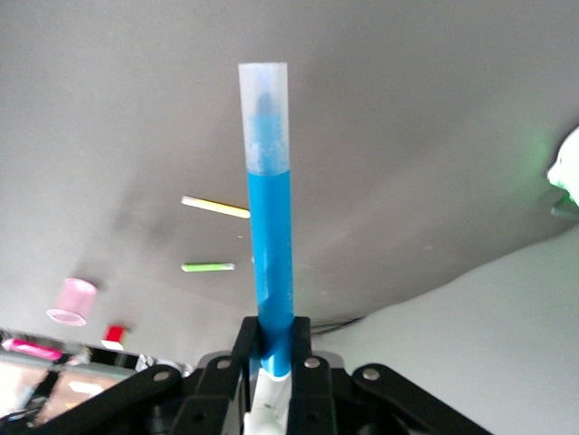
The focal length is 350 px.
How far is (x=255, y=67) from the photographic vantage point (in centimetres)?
11.1

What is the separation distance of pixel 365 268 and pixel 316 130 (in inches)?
17.63

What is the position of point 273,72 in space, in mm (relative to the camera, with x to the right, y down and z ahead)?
(-6, -47, 112)

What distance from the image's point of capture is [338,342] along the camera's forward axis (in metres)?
1.134

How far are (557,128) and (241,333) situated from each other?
0.594 metres

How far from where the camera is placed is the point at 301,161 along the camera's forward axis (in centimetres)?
59.6

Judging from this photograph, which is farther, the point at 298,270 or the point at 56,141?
the point at 298,270

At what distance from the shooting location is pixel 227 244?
811 mm

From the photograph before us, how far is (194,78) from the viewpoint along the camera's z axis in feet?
1.573

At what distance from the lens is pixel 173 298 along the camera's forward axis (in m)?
1.066

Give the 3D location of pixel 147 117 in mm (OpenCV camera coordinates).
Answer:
(-222, -155, 533)

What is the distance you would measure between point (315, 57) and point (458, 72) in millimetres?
191

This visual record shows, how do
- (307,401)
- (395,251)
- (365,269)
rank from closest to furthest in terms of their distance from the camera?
(307,401)
(395,251)
(365,269)

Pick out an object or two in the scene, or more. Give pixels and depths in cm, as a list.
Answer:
- smooth blue barrel (270, 246): 13.8 cm

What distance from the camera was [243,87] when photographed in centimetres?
11.7

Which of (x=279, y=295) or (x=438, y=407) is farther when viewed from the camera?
(x=279, y=295)

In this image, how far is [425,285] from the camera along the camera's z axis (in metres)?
0.935

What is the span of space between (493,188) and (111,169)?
27.24 inches
